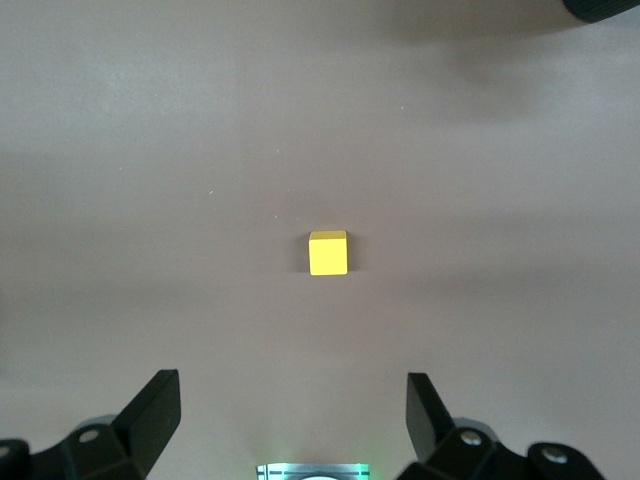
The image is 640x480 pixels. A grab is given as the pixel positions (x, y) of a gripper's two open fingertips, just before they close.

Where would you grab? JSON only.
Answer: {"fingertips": [[304, 251], [354, 249]]}

